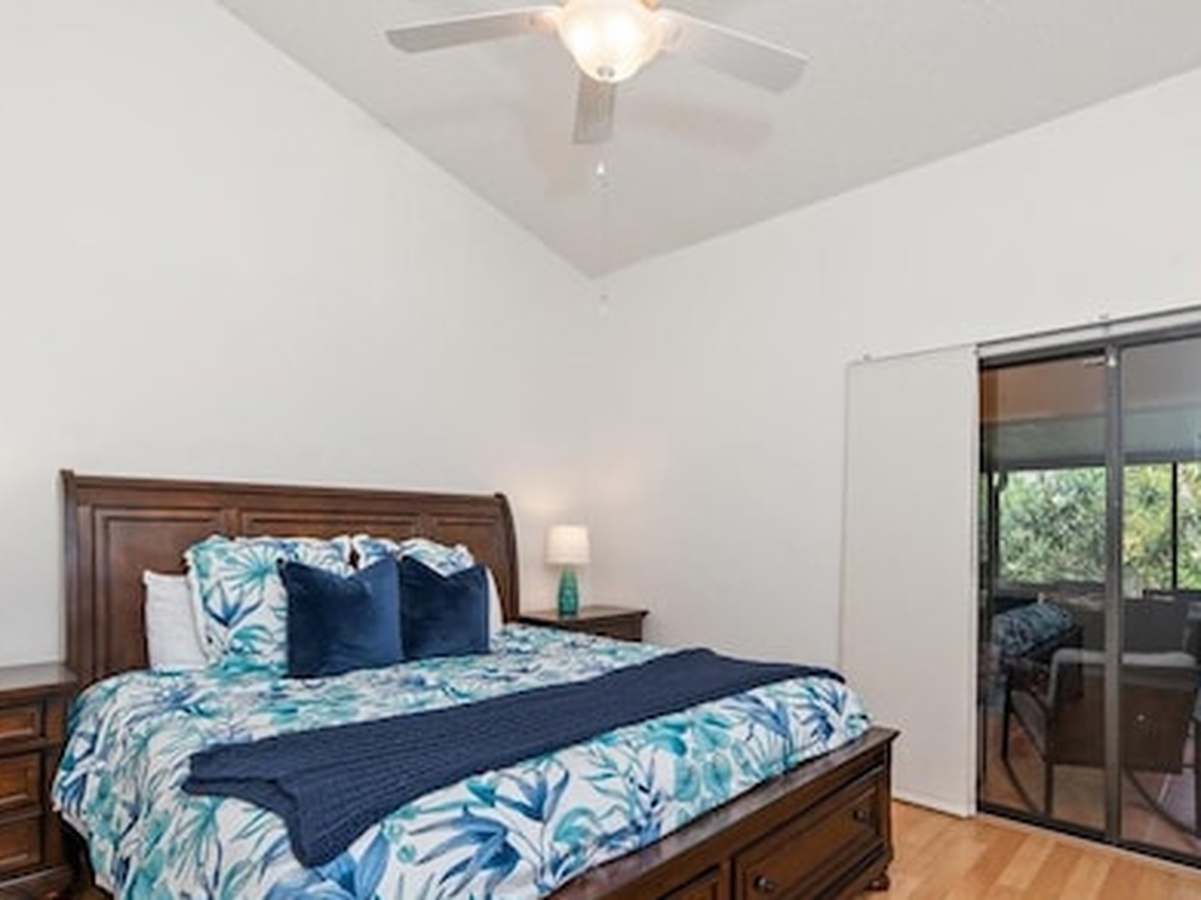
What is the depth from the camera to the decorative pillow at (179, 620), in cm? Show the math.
Opposite edges: (166, 572), (177, 670)
True size across the line of sight ≈ 37.0 cm
Size in the image = √((177 − 166)² + (670 − 572)²) = 99 px
Focal length ≈ 720 px
Depth = focal length × true size ÷ size in the image = 720 × 37.0 ÷ 99 = 269.1 cm
